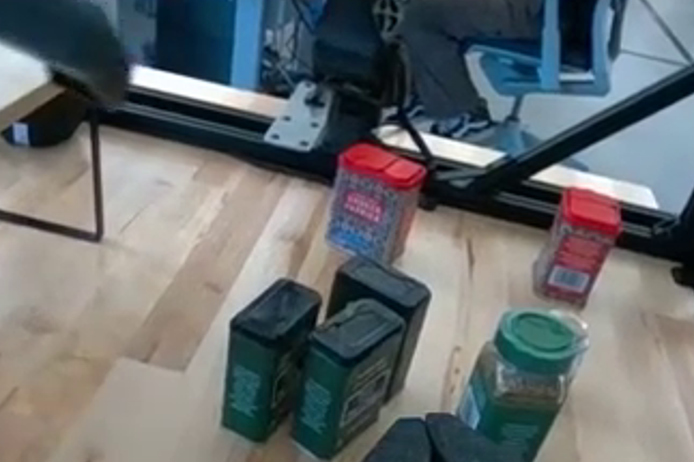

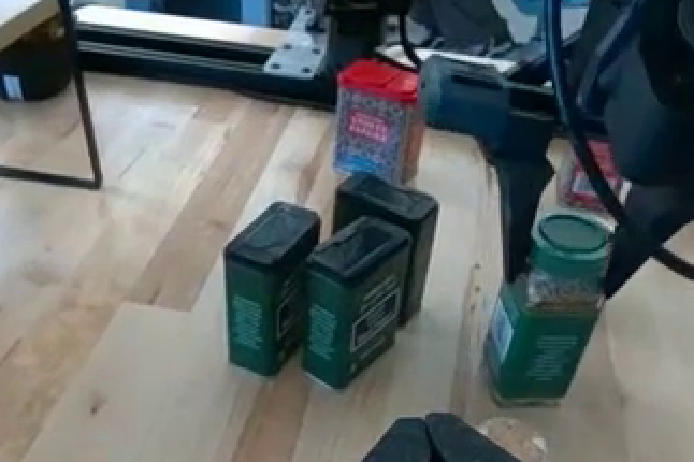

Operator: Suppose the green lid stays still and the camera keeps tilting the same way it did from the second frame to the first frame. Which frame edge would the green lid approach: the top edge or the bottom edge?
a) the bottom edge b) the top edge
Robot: a
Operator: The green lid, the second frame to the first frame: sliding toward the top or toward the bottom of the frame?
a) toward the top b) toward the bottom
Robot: b
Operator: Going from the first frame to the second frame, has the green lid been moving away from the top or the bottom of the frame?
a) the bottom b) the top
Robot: a
